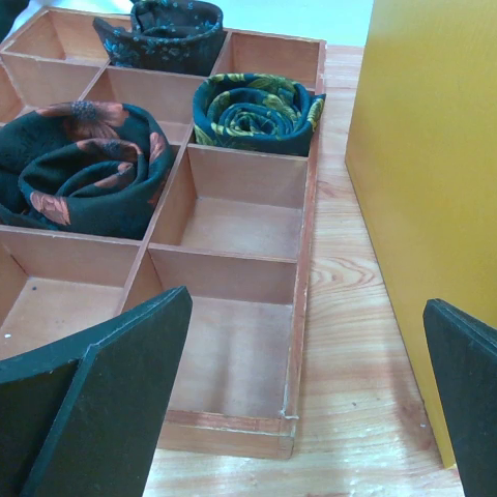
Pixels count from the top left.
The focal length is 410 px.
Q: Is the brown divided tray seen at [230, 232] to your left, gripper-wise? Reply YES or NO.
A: YES
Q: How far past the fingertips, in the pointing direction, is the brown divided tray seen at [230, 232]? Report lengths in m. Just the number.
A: 0.111
